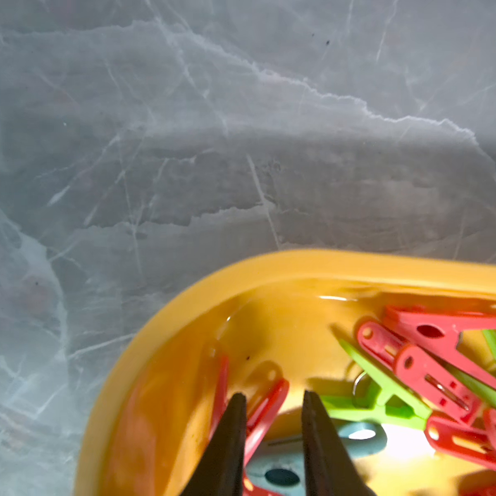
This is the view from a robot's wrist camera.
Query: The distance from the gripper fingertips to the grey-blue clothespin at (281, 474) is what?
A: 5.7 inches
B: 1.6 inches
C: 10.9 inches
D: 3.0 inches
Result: B
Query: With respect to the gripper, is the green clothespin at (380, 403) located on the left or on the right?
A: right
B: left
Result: A
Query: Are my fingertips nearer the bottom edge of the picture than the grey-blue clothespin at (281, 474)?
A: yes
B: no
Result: B
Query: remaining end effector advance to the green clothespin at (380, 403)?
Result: 0.3 inches.
